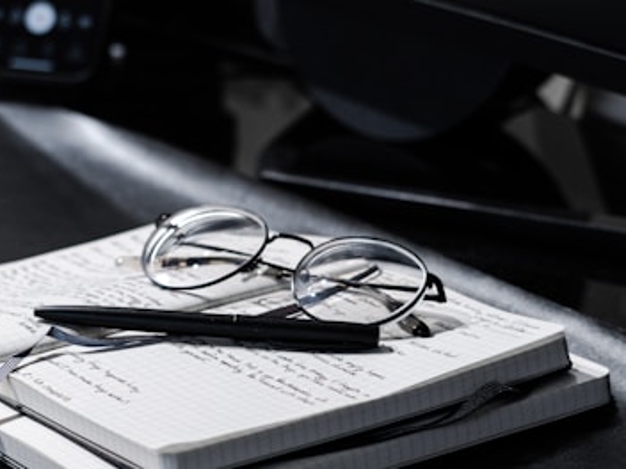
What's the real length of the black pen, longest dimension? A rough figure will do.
5 in

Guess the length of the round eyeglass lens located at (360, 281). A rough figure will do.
2 in

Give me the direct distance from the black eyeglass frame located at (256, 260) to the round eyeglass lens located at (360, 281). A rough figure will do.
2 in

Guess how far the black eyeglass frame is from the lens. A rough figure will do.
43 in

